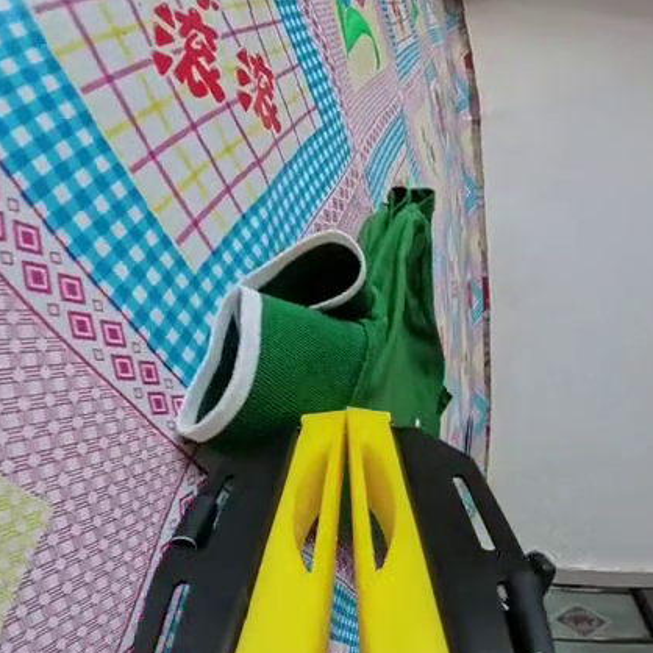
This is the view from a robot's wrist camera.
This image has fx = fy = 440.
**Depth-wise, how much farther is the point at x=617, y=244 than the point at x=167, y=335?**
45.7 inches

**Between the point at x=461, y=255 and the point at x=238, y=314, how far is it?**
40.5 inches

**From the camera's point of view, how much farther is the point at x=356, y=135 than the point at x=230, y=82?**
7.0 inches

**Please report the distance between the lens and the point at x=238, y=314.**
6.9 inches

